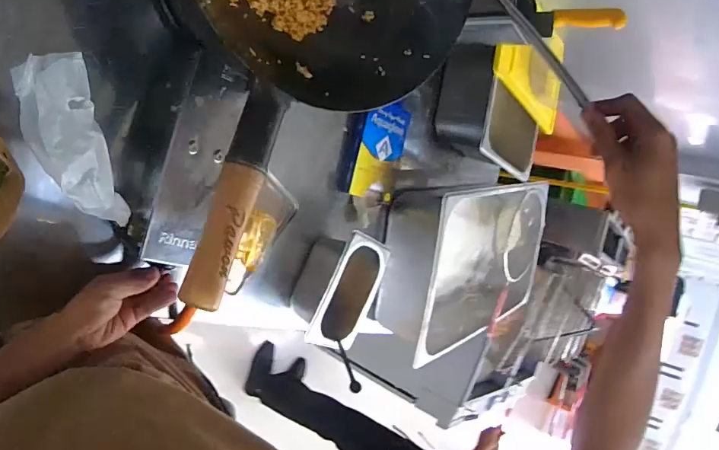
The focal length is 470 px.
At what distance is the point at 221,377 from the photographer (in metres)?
1.879

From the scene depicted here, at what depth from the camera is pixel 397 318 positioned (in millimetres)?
950

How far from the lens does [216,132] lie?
1.628 ft

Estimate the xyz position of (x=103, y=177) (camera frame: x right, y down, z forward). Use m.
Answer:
(-0.278, -0.048, 0.453)

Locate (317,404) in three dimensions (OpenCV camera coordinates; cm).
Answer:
(-13.7, 71.2, 175.4)

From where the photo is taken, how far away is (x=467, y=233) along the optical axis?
1089 mm

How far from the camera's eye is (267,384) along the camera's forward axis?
1.809 metres

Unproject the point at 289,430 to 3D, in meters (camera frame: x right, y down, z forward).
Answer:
(-0.213, 0.738, 1.548)

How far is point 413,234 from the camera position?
2.975ft

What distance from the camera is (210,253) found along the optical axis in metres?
0.365

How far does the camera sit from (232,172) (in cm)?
37.7

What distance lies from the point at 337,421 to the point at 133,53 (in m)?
1.512

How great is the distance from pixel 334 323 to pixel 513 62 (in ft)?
1.921

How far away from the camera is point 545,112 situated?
1000mm
